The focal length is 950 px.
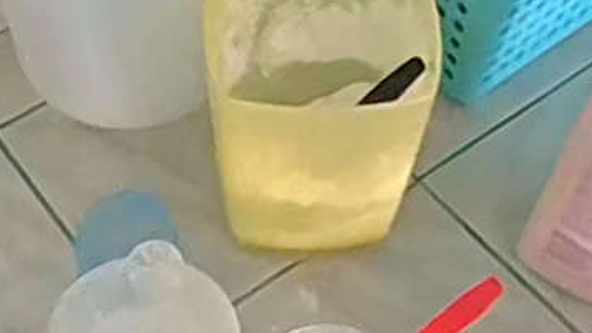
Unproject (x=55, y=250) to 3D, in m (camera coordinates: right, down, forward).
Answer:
(-0.147, 0.052, 0.571)

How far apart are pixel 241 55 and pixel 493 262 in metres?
0.195

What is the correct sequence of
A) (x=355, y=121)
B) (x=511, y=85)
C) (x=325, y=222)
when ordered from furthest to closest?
(x=511, y=85) > (x=325, y=222) > (x=355, y=121)

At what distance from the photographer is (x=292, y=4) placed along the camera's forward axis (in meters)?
0.546

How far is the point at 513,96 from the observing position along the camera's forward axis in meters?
0.651

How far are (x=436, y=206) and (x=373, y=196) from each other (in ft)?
0.303

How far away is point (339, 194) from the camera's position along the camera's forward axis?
0.507 metres

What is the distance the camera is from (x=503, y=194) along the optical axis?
0.624m

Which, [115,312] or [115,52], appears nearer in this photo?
[115,312]

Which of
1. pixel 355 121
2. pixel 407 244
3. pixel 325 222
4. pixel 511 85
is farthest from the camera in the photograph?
pixel 511 85

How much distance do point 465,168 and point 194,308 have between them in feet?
0.728

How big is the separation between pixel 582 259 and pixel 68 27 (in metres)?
0.319

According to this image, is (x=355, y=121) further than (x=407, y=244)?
No

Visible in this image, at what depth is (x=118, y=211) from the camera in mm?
515

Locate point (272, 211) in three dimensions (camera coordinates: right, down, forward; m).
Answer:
(-0.013, 0.025, 0.527)

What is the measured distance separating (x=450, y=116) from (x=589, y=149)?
0.163 meters

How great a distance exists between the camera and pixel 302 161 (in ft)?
1.573

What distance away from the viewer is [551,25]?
25.28 inches

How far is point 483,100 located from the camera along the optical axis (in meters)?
0.650

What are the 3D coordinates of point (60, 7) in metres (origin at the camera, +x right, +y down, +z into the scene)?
(-0.136, -0.092, 0.543)

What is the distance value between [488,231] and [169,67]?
8.59 inches

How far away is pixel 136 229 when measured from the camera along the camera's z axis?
0.515m

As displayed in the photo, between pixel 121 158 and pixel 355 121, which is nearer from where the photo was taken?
pixel 355 121
